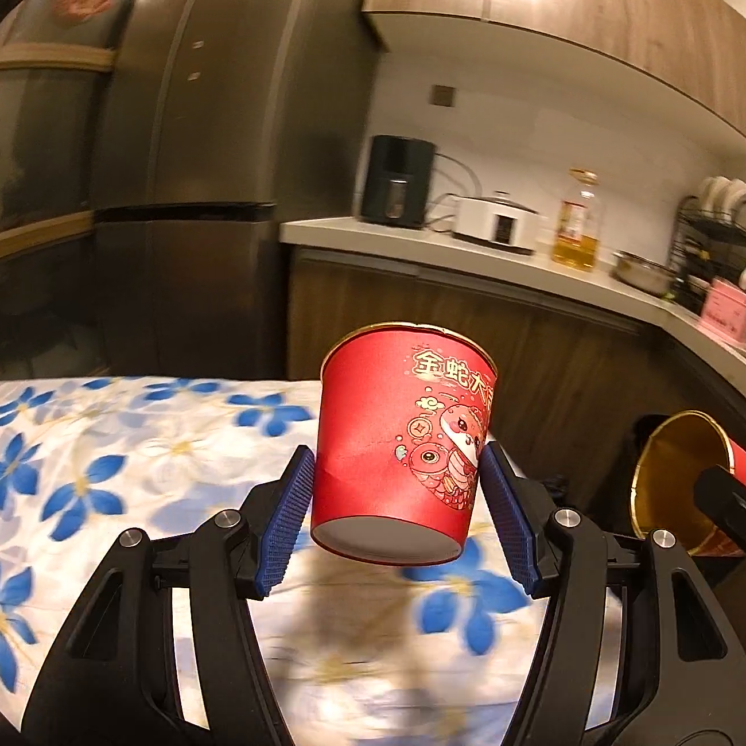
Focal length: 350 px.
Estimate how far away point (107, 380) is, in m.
0.347
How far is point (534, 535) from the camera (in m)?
0.071
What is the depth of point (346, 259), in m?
0.796
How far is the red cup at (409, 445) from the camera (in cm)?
12.2
